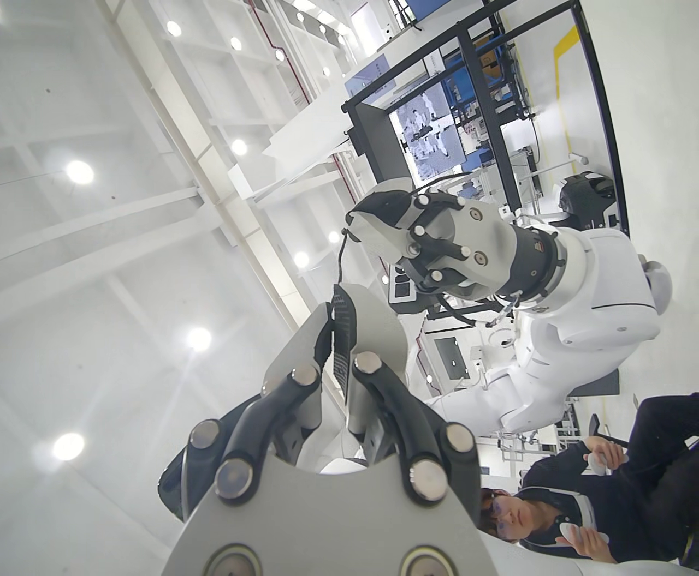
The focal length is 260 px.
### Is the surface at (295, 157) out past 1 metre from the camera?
Yes.

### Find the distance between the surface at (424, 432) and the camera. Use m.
0.07 metres.

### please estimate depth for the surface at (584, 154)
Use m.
1.86 metres.

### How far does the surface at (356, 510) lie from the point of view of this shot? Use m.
0.05 metres.

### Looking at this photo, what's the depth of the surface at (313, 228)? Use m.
3.95 metres.

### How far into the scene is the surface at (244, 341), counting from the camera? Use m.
3.08 metres.

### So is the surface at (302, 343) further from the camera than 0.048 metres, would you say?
Yes.

